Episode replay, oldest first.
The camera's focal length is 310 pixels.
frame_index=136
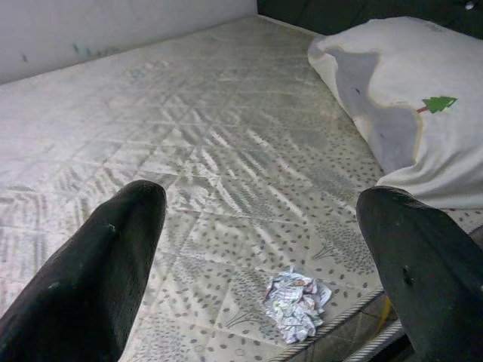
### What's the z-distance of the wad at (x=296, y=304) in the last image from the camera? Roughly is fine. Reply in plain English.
Measured from the camera, the wad at (x=296, y=304) in the last image is 0.39 meters away.

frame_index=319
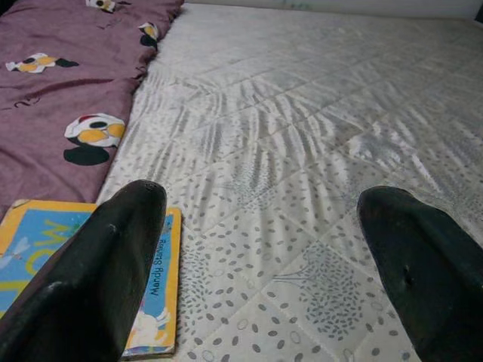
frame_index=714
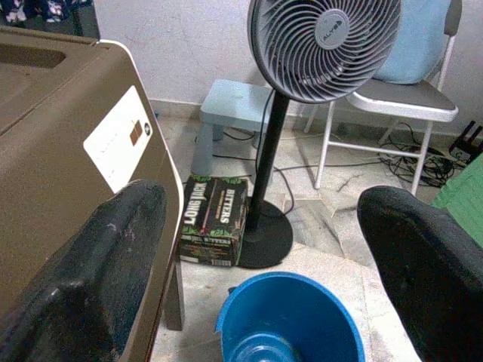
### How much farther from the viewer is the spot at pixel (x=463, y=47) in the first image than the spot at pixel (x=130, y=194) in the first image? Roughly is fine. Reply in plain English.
Subtracting the depth of the spot at pixel (x=130, y=194) in the first image from that of the spot at pixel (x=463, y=47) in the first image gives 0.50 meters.

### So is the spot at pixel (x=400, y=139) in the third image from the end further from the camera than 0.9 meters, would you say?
No

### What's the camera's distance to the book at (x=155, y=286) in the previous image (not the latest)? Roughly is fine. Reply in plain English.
Relative to the camera, the book at (x=155, y=286) in the previous image (not the latest) sits at a depth of 0.30 meters.

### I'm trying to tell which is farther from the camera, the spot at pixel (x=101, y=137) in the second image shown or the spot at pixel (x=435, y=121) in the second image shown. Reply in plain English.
Checking the spot at pixel (x=101, y=137) in the second image shown against the spot at pixel (x=435, y=121) in the second image shown, the farther from the camera turns out to be the spot at pixel (x=435, y=121) in the second image shown.

